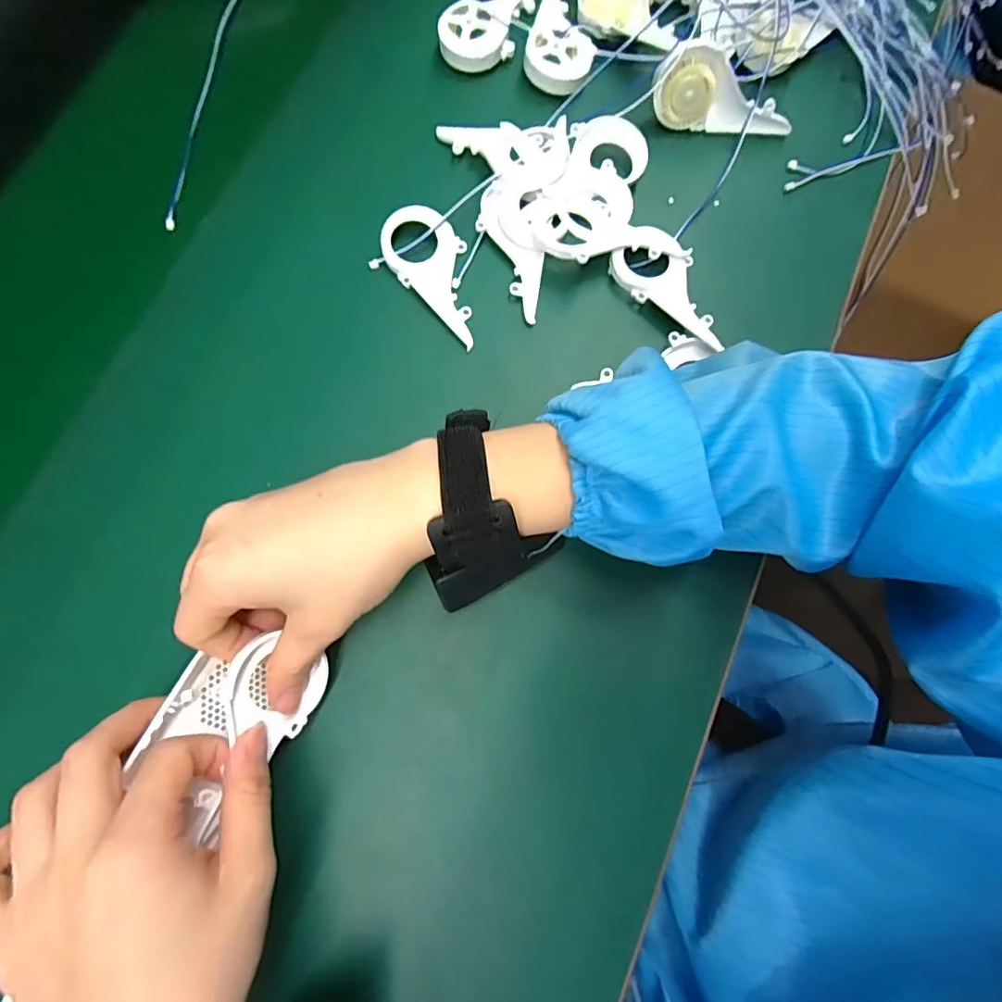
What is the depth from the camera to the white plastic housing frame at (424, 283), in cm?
31.8
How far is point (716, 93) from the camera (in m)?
0.326
